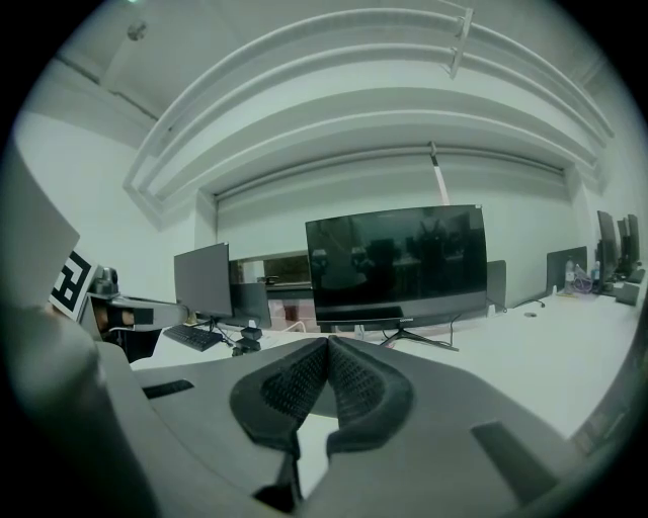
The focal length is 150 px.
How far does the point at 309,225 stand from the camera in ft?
1.701

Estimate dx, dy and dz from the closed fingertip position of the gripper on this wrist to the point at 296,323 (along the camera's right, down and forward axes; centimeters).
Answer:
(-21.1, 41.2, 97.9)

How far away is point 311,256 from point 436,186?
93.8 cm

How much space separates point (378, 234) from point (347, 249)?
0.356 ft

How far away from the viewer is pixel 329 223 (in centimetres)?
50.2

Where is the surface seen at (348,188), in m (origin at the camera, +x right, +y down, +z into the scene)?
(0.151, -0.470, 0.939)

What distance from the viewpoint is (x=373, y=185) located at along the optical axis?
35.48 inches

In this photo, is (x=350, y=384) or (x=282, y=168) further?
(x=282, y=168)

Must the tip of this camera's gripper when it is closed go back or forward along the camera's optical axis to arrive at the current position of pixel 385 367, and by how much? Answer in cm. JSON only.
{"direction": "back", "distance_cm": 4.8}

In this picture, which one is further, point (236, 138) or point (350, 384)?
point (236, 138)

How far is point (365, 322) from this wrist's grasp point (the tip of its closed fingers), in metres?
0.435

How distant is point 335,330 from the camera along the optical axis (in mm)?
661

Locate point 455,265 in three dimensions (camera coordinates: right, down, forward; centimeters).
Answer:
(42.3, 1.5, 41.5)

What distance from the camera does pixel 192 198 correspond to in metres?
1.058

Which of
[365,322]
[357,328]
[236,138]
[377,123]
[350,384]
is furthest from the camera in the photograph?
[236,138]

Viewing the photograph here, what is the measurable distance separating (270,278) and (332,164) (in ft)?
3.162

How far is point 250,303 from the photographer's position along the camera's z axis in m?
0.753

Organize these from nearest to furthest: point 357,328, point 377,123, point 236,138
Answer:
point 357,328 → point 377,123 → point 236,138

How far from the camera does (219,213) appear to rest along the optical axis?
4.039ft

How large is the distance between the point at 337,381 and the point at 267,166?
1259 mm

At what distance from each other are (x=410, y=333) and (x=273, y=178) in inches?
50.47

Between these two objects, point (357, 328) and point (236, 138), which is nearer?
point (357, 328)

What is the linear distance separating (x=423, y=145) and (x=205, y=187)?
5.729ft

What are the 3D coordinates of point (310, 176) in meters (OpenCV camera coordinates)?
(-0.108, -0.599, 1.007)

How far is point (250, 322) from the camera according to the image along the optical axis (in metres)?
0.750

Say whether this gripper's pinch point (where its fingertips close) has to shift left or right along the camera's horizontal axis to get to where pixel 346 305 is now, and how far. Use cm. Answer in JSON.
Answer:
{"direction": "right", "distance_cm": 7.8}

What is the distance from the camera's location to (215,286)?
689mm
